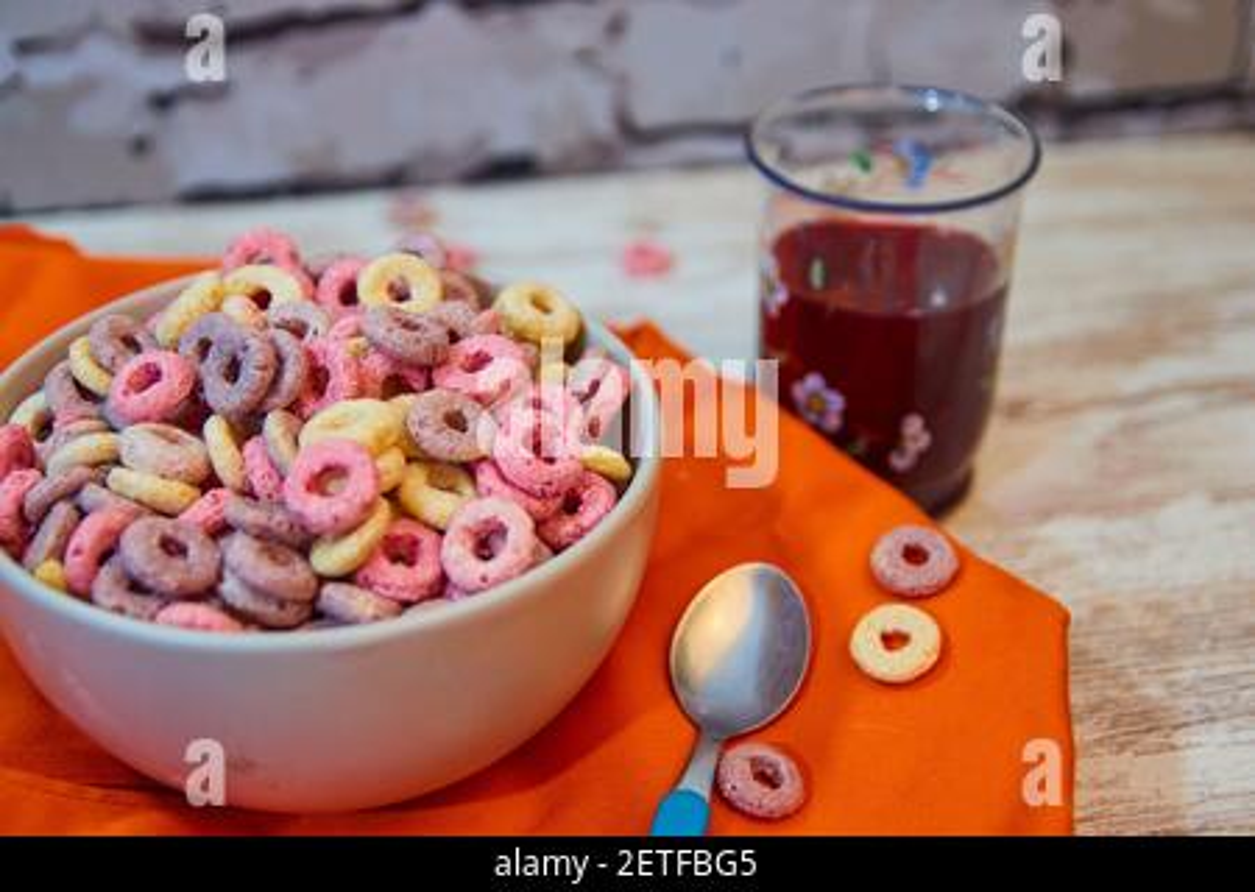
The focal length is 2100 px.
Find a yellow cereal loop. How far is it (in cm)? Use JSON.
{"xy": [355, 425], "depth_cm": 34.5}
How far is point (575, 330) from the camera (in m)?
0.392
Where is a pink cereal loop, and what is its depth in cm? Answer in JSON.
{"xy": [486, 544], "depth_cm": 34.3}
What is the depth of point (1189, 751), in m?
0.379
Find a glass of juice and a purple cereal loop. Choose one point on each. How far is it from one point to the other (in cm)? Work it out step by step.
Glass of juice: pixel (888, 271), depth ~ 43.2 cm
Purple cereal loop: pixel (171, 558), depth ~ 33.0 cm
Difference across the image ~ 13.6 cm
Depth difference = 43.2 - 33.0 = 10.2 cm
Total distance = sqrt(difference across the image**2 + depth difference**2) = sqrt(13.6**2 + 10.2**2) = 17.0 cm
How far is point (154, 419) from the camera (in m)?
0.354
